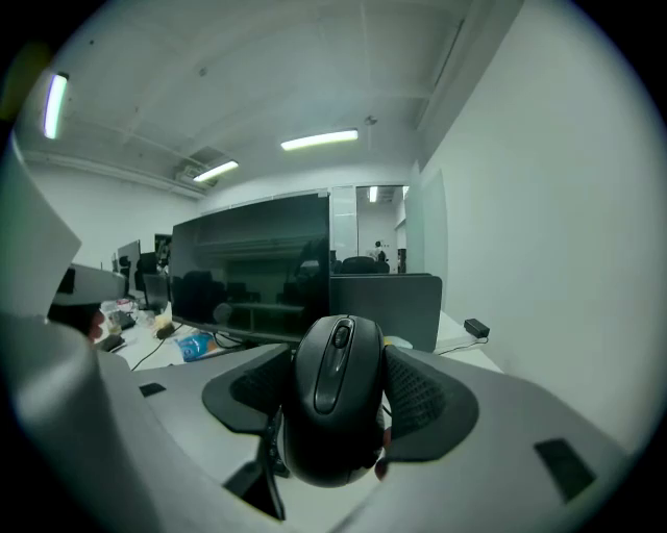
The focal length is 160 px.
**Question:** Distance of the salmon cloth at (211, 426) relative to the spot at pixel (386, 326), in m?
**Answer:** I can't find the salmon cloth in this picture.

